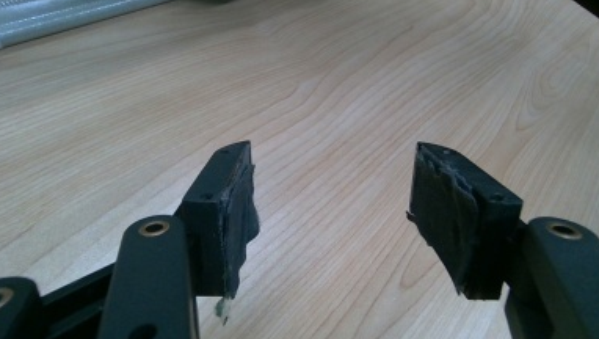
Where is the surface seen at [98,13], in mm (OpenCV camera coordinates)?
(-123, -96, 203)

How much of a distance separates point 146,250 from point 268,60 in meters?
0.193

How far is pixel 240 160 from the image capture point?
92 mm

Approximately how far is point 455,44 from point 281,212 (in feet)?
0.835

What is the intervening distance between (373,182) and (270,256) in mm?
79

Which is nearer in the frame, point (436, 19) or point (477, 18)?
point (436, 19)

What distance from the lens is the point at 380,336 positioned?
0.159m

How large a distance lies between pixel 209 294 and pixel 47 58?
0.599ft

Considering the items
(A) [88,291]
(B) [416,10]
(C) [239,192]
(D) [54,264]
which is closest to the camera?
(A) [88,291]

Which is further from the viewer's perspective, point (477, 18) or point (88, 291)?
point (477, 18)

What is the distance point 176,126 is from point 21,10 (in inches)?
4.37

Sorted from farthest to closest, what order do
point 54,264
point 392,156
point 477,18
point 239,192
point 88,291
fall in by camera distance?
point 477,18
point 392,156
point 54,264
point 239,192
point 88,291

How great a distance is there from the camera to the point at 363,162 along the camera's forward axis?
0.690 ft

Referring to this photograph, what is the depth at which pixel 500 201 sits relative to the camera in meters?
0.069

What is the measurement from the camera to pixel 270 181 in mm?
185

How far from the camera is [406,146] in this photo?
229 mm

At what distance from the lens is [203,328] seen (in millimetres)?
139

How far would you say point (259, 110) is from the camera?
20.8 cm

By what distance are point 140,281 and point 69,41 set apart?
0.649 feet

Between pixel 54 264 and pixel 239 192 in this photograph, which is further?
pixel 54 264

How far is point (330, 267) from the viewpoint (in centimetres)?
16.9

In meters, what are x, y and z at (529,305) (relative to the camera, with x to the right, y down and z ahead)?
(0.046, 0.027, 0.068)

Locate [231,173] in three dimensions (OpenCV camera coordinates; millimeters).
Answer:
(-17, 1, 84)
